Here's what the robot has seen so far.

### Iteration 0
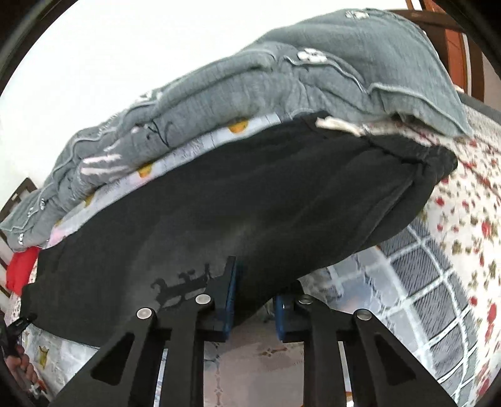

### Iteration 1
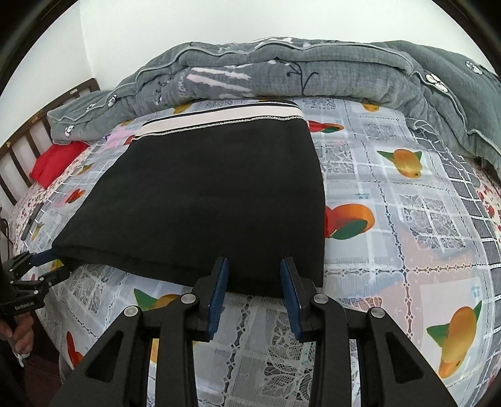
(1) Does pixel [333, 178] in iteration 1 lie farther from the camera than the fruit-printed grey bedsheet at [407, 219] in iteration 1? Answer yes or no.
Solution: yes
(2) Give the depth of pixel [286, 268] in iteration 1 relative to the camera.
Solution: Roughly 10.4cm.
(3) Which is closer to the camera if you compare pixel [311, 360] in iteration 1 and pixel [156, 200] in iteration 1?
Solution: Pixel [311, 360] in iteration 1, by the look of it.
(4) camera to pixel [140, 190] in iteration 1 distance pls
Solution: About 18.0cm from the camera.
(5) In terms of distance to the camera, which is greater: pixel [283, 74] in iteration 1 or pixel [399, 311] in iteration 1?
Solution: Pixel [283, 74] in iteration 1 is the more distant one.
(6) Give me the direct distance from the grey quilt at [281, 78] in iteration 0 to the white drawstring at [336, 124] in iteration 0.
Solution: Roughly 16.8cm in a straight line.
